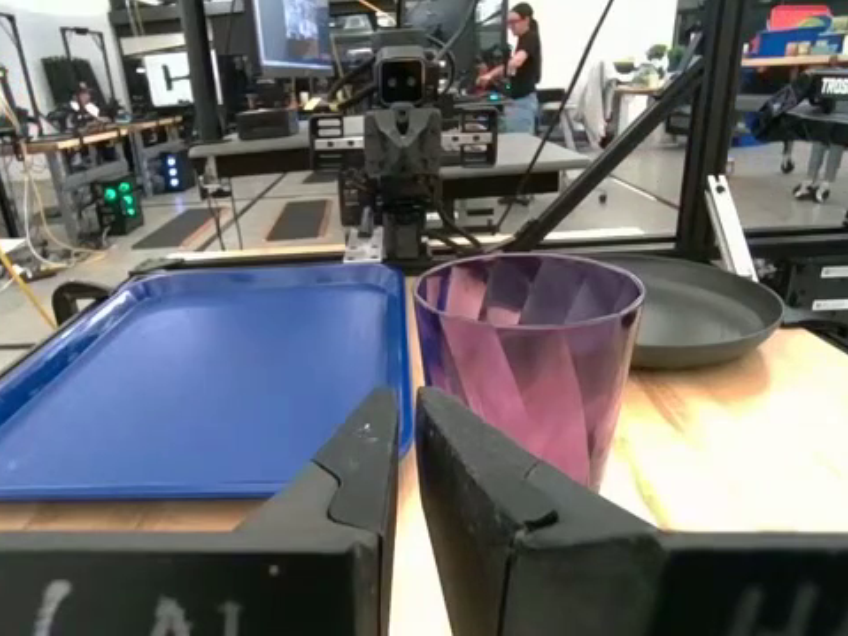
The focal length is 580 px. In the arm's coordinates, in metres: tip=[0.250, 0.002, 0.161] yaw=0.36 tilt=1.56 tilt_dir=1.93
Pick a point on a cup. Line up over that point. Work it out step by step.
Cup: pixel (512, 335)
Going straight down, the gripper lands: below the picture
Error right in the picture ≈ 0.042 m
Error up in the picture ≈ 0.076 m
Picture right, in the arm's axes = (cos(yaw), sin(yaw)) = (cos(0.36), sin(0.36)) = (0.936, 0.352)
Picture up, in the arm's axes = (-sin(yaw), cos(yaw)) = (-0.352, 0.936)
Move = error right · picture right + error up · picture up = 0.042 · (0.936, 0.352) + 0.076 · (-0.352, 0.936) = (0.013, 0.086) m
New position = tip + move = (0.250, 0.002) + (0.013, 0.086) = (0.263, 0.088) m
Length of the move = √(0.013² + 0.086²) = 0.087 m
Already lined up (within 0.02 m)? 0.087 ≥ 0.02, so no
